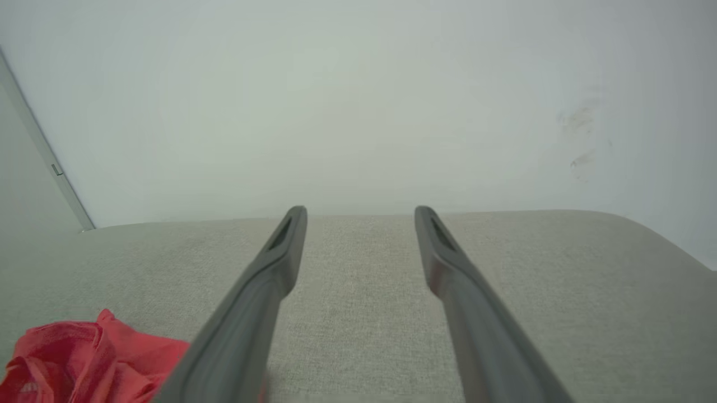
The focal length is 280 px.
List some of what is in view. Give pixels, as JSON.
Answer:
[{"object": "garment", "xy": [84, 357]}]

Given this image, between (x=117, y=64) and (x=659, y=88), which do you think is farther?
(x=117, y=64)

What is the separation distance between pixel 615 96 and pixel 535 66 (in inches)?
6.75

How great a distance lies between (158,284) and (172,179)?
0.511 meters

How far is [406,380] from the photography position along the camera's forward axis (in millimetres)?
209

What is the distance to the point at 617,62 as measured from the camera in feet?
1.613

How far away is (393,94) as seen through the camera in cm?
57.5

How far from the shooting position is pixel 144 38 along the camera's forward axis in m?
0.610

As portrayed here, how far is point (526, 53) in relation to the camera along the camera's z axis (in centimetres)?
51.0

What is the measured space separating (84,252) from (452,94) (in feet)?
2.473

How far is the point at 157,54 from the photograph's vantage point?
621 mm

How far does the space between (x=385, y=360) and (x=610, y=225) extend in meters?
0.396

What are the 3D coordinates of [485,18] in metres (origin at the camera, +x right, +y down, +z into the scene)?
(0.237, -0.330, 0.498)

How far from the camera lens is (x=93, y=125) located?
0.730 meters

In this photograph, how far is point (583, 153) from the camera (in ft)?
1.843

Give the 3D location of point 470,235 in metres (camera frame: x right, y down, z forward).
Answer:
(0.160, 0.054, 0.386)

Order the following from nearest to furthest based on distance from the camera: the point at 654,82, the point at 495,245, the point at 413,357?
the point at 413,357 → the point at 495,245 → the point at 654,82
